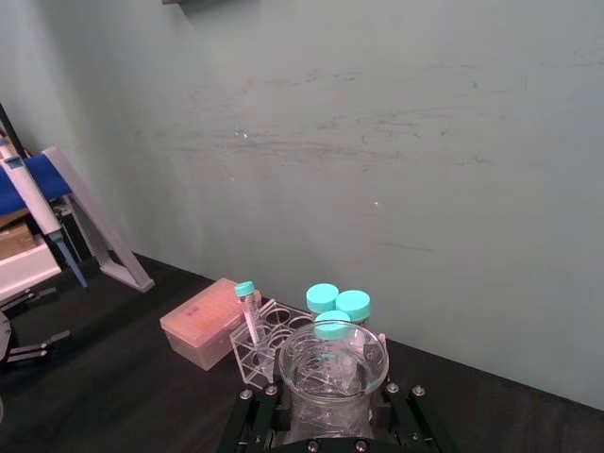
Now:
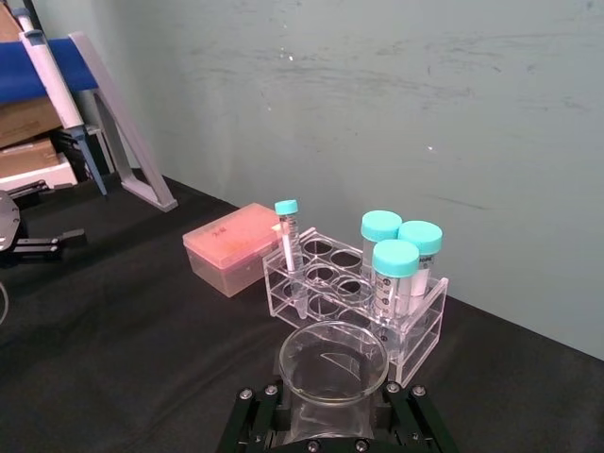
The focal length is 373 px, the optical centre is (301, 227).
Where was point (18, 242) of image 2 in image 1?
[10, 352]
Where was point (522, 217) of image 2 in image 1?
[463, 255]
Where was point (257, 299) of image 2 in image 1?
[230, 370]
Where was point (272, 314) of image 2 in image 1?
[245, 382]
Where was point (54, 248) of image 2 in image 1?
[43, 353]
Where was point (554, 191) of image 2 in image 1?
[483, 230]
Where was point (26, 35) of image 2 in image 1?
[6, 161]
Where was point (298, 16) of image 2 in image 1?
[246, 101]
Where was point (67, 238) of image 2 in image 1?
[55, 341]
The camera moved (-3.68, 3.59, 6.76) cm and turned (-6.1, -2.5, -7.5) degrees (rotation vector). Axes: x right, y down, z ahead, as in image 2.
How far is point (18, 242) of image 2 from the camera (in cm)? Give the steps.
Match in image 1: (10, 352)
Lens distortion: small
With the camera's turn undone = (10, 352) rotated by (6.1, 2.5, 7.5) degrees = (31, 271)
Parallax in y = 271 - 242 = 29 px
Pixels from centre = 271 - 227 = 44 px
Depth = (focal length * move down - pixels from centre * move ahead) / parallax = (373 * 3.59 - 44 * 6.76) / 29 = (1339.07 - 297.44) / 29 = 1041.63 / 29 = 35.9 cm
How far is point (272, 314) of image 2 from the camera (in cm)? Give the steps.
Match in image 1: (245, 382)
Lens distortion: small
With the camera's turn undone = (245, 382) rotated by (6.1, 2.5, 7.5) degrees = (247, 329)
Parallax in x = 247 - 272 = -25 px
Pixels from centre = 247 - 301 = -54 px
Depth = (focal length * move right - pixels from centre * move ahead) / parallax = (373 * (-3.68) - (-54) * 6.76) / (-25) = (-1372.64 - (-365.04)) / (-25) = -1007.6 / (-25) = 40.3 cm
